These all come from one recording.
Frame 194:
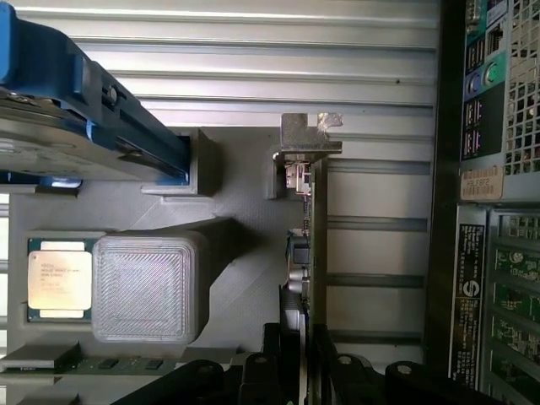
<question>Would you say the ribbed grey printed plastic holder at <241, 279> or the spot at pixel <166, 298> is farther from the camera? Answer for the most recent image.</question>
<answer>The ribbed grey printed plastic holder at <241, 279> is further away.</answer>
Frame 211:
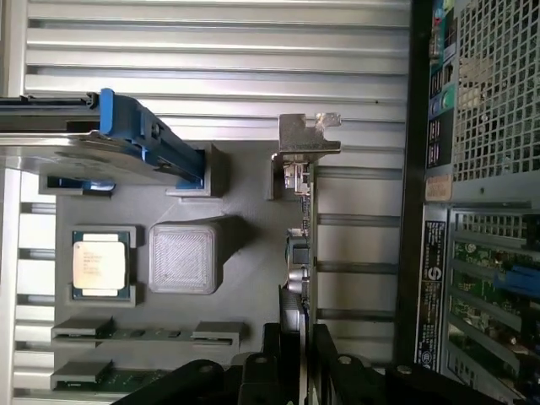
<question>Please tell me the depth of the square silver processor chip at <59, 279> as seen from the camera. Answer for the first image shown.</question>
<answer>About 21 cm.</answer>
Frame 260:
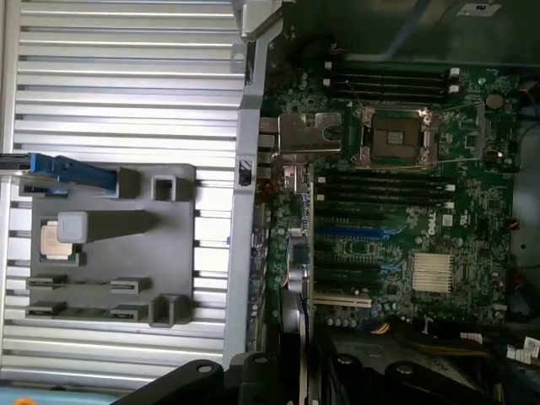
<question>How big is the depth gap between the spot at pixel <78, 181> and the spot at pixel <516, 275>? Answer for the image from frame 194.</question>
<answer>It's 4 cm farther away.</answer>
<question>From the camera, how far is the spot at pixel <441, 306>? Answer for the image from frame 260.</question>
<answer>Its depth is about 39 cm.</answer>
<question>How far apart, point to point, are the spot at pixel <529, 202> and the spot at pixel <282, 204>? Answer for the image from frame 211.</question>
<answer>Around 16 cm, point to point.</answer>
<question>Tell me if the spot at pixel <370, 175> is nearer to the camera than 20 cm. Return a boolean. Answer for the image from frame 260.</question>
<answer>False</answer>
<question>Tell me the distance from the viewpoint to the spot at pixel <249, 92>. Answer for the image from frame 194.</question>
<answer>The depth is 23 cm.</answer>
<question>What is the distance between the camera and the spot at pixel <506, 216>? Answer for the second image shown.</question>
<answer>Depth: 19 cm.</answer>
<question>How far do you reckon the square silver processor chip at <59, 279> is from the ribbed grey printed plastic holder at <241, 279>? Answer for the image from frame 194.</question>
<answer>Just about 11 cm.</answer>
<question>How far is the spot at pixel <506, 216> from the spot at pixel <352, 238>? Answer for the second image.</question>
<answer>I get 11 cm.</answer>
